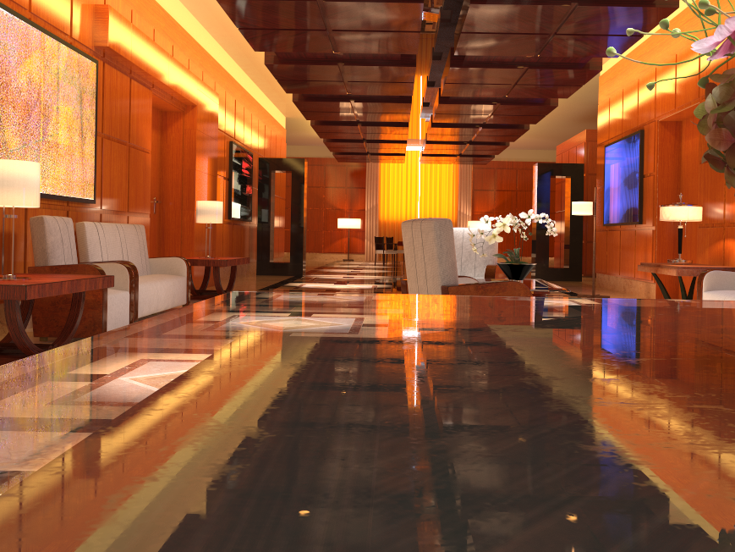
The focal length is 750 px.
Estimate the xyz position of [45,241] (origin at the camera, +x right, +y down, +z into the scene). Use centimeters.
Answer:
(-247, -27, 582)

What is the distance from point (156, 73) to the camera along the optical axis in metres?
9.15

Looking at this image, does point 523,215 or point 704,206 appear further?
point 704,206

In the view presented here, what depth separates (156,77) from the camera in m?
9.13

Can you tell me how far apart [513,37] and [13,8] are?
544 cm

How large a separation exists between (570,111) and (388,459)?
19.7 m

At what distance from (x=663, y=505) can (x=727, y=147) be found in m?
0.37

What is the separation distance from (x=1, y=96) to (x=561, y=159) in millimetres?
16504

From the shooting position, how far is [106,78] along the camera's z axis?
7.97m

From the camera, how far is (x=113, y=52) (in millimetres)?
7889

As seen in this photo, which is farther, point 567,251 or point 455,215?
point 455,215

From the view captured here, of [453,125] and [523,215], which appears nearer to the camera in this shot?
[523,215]

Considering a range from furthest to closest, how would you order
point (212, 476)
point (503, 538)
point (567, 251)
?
point (567, 251) → point (212, 476) → point (503, 538)

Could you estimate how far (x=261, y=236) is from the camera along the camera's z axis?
15.9 m

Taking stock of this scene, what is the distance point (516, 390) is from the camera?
0.46 meters

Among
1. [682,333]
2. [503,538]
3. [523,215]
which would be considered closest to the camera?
[503,538]

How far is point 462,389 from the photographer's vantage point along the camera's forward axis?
0.47 m

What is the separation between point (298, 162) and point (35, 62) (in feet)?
31.7

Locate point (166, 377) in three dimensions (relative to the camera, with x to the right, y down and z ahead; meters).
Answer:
(-0.13, 0.07, 0.49)

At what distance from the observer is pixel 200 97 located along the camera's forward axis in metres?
11.2

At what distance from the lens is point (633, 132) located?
465 inches

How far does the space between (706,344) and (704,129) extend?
0.22 metres

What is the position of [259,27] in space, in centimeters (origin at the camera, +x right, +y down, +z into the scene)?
(-127, -291, 871)
